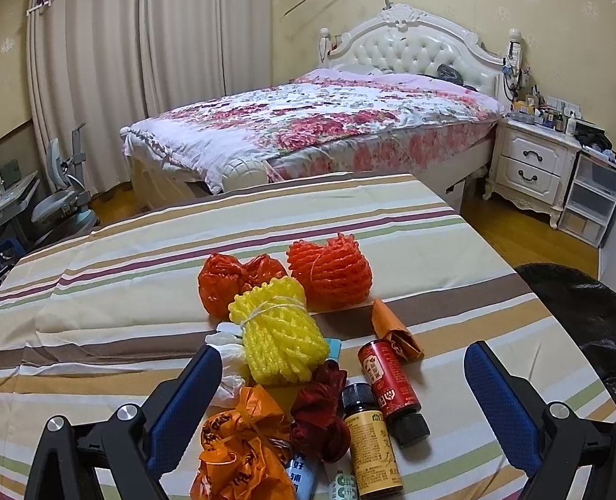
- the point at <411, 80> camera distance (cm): 167.1
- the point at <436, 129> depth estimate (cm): 99.6
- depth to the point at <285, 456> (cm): 13.5
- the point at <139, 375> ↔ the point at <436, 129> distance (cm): 115.0
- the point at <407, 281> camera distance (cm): 25.6
